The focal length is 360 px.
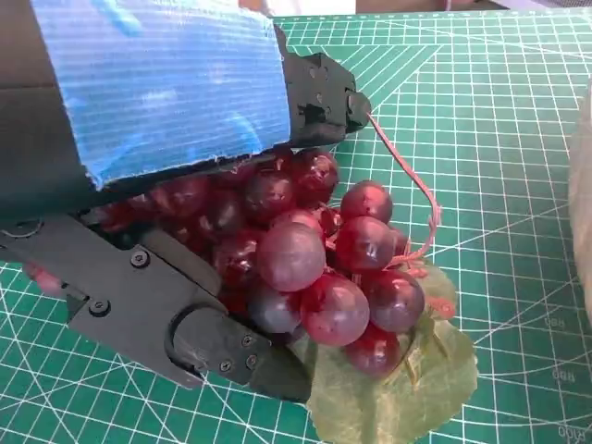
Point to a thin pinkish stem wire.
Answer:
(416,178)

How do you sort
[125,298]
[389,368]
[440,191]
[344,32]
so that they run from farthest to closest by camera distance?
1. [344,32]
2. [440,191]
3. [389,368]
4. [125,298]

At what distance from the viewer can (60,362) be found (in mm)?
136

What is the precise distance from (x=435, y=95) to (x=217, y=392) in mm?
182

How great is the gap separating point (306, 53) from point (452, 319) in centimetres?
19.5

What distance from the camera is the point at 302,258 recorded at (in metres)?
0.092

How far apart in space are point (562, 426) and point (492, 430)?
0.065 feet

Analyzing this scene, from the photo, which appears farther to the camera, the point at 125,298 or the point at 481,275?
the point at 481,275

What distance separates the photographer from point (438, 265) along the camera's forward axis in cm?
14.0

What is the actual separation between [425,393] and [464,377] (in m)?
0.013

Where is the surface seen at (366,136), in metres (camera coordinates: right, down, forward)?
(0.037, -0.045, 0.187)

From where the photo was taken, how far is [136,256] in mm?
73

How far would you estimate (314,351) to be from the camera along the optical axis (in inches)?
4.48

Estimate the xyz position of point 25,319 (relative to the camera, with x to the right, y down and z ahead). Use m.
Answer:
(-0.112, 0.040, 0.150)

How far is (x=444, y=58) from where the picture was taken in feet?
0.719

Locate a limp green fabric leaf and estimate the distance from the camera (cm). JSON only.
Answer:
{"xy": [398, 388], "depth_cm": 10.6}

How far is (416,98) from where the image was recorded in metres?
0.201

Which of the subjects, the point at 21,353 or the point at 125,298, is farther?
the point at 21,353

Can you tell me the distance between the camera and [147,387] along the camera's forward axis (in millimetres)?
127
